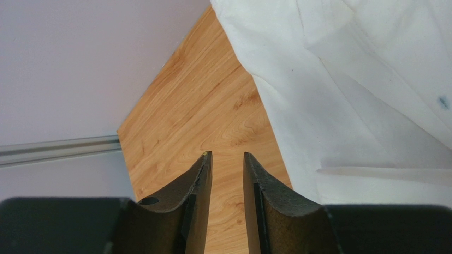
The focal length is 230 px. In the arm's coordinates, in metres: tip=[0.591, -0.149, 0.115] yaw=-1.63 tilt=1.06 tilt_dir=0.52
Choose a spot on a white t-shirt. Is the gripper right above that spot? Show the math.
White t-shirt: pixel (350, 90)
Where the gripper would land: (297, 146)
Error right in the image ~ 0.045 m
Error up in the image ~ 0.049 m
Image right, in the arm's axes = (cos(yaw), sin(yaw)) = (cos(-1.63), sin(-1.63)) = (-0.059, -0.998)
Image up, in the arm's axes = (-sin(yaw), cos(yaw)) = (0.998, -0.059)
Move = error right * image right + error up * image up = 0.045 * (-0.059, -0.998) + 0.049 * (0.998, -0.059) = (0.046, -0.048) m
New position = tip + move = (0.591, -0.149) + (0.046, -0.048) = (0.637, -0.197) m
Length of the move = sqrt(0.046**2 + (-0.048)**2) = 0.066 m
Lined up (within 0.02 m)? 0.066 >= 0.02, so no
